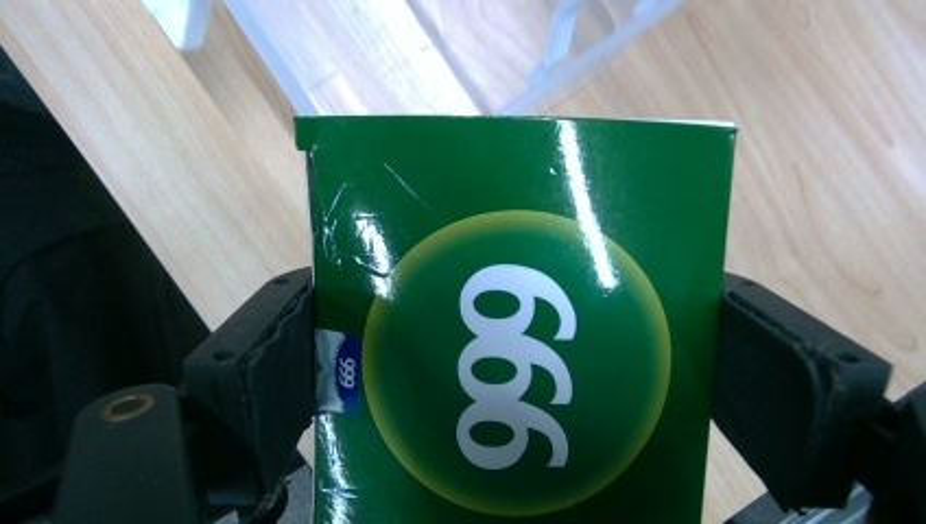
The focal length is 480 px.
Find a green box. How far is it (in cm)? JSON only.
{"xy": [518, 234], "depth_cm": 8.1}
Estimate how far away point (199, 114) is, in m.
0.289
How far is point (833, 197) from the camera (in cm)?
29.7
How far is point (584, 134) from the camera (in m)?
0.079
